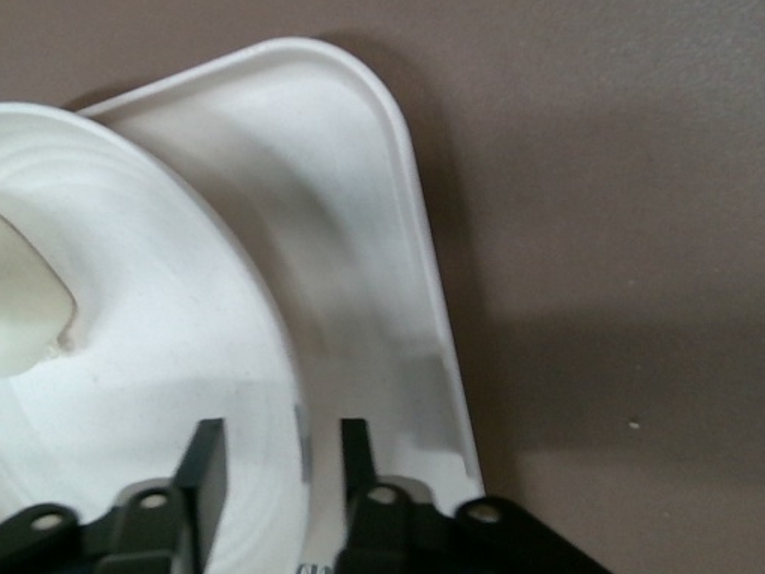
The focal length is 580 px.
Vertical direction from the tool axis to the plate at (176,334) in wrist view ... up
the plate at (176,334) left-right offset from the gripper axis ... left 3.7 cm
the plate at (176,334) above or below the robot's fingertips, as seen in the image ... above
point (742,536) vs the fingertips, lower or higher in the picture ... lower
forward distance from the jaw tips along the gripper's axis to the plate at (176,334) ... 3.6 cm
